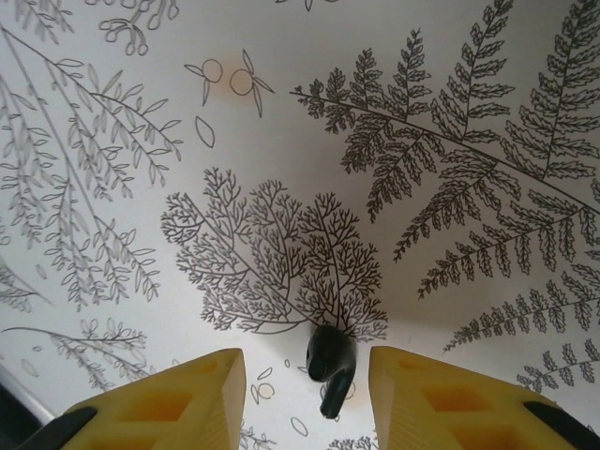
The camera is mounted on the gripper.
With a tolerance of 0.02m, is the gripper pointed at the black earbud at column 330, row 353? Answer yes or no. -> Yes.
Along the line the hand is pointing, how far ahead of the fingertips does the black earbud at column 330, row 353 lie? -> 9mm.
